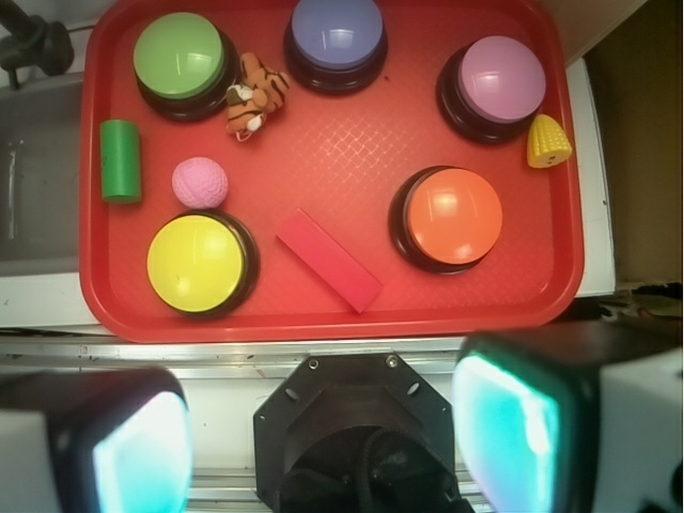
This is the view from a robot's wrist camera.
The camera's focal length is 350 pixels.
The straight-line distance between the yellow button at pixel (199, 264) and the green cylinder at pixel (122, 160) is 4.2 inches.
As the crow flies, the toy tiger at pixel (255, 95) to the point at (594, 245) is 13.1 inches.
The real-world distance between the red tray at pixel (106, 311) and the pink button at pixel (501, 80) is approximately 14.7 inches.
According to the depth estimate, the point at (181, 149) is 11.7 inches from the camera.
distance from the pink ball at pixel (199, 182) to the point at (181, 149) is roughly 2.4 inches
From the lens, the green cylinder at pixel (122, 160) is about 10.7 inches away.
